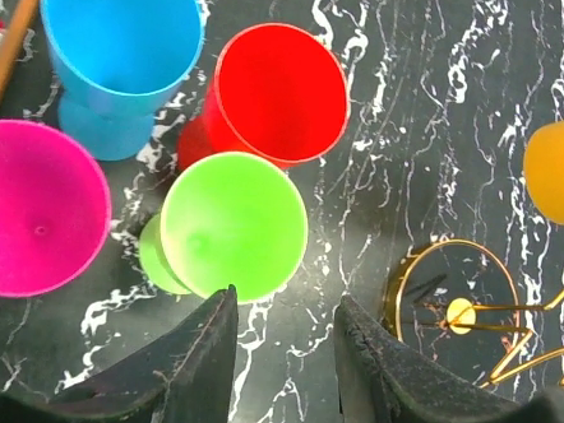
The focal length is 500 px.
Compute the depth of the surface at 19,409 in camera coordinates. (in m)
0.039 m

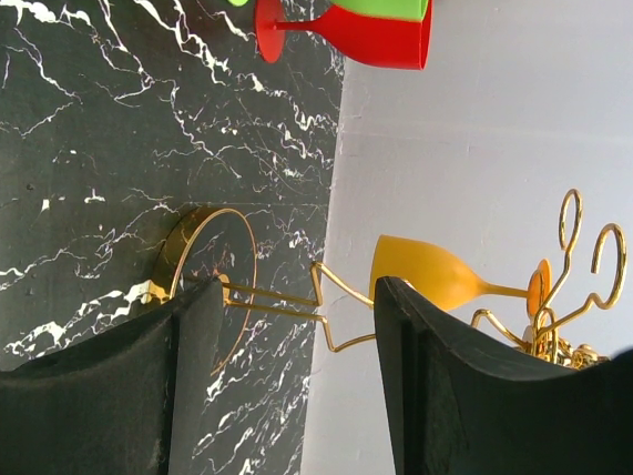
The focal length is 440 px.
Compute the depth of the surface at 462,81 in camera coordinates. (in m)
0.752 m

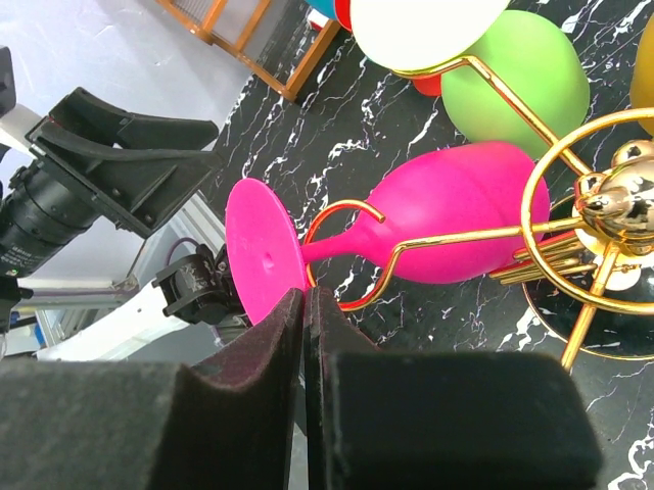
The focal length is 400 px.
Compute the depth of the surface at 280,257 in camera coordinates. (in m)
0.159 m

